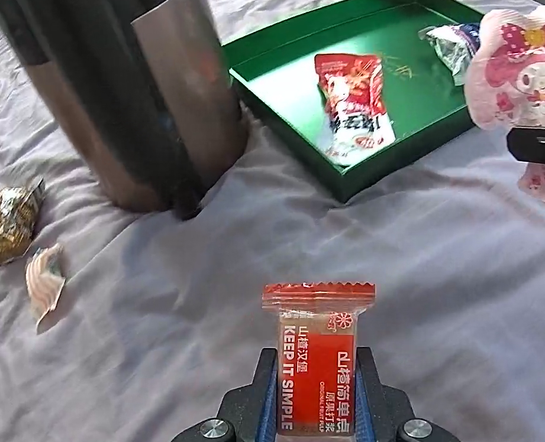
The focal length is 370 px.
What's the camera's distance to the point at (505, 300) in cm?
18.2 cm
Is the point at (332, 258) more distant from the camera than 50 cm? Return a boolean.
false
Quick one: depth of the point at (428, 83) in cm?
31.0 cm
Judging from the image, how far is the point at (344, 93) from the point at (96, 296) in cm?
26.1 cm
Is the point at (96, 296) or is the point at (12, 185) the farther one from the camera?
the point at (12, 185)
